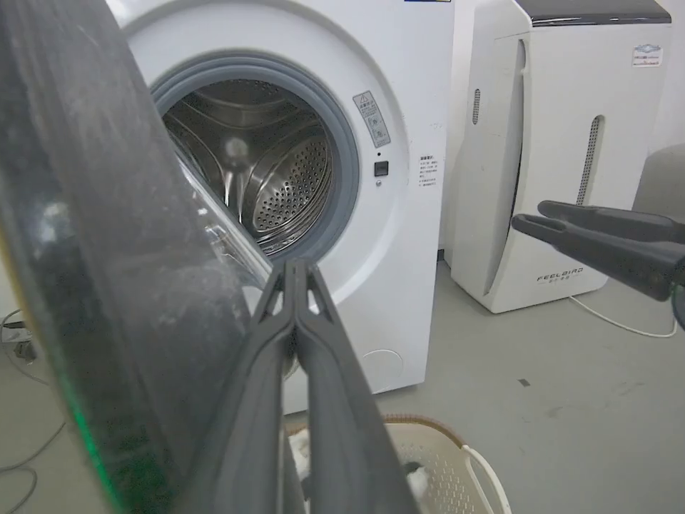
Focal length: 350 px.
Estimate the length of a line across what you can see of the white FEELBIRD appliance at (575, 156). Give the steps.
True size ≈ 41.6 cm
Endpoints: (462, 141), (642, 166)
Apparent size = √((642 − 462)² + (166 − 141)²) = 182 px
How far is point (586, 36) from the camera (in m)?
0.652
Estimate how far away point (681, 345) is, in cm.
75.4
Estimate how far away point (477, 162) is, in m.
0.869
